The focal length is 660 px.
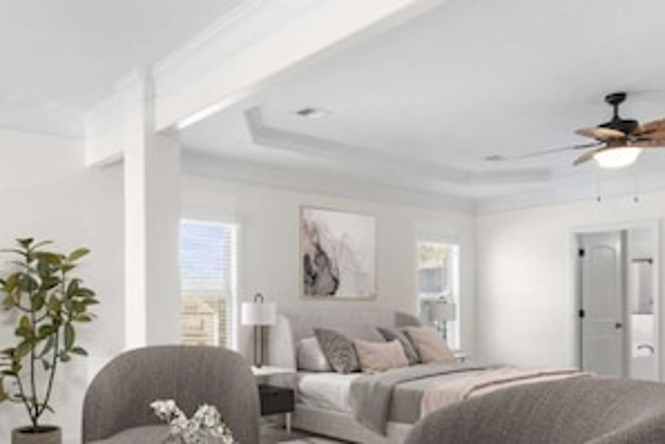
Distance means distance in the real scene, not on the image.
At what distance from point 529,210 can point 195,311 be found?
4.53m

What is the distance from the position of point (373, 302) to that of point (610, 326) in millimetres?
2711

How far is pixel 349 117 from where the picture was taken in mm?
5383

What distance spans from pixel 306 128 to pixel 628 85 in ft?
7.36

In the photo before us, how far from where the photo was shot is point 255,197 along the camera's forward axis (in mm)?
6386

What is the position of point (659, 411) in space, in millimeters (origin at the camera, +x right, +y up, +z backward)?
(731, -447, -1690)

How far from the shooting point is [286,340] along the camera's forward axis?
606cm

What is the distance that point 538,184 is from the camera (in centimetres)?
825

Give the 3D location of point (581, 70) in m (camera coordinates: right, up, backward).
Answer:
(1.45, 0.90, -4.55)

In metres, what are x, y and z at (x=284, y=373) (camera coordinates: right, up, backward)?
(-0.43, -1.32, -5.66)

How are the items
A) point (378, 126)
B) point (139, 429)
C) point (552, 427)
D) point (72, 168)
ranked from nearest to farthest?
point (552, 427)
point (139, 429)
point (72, 168)
point (378, 126)

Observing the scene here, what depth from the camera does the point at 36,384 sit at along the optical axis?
4.37 meters

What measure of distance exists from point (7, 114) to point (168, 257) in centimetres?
165

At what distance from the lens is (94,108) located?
14.9ft

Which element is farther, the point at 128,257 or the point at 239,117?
the point at 239,117

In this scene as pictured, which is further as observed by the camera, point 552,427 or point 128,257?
point 128,257

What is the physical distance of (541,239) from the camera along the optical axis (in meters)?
8.40

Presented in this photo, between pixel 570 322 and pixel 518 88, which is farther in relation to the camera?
pixel 570 322

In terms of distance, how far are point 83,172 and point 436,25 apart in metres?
2.70

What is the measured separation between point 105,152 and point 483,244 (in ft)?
18.4

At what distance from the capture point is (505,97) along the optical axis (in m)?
5.04

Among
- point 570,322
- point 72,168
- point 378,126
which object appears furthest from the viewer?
point 570,322

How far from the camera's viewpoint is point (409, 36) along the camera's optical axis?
3858 mm
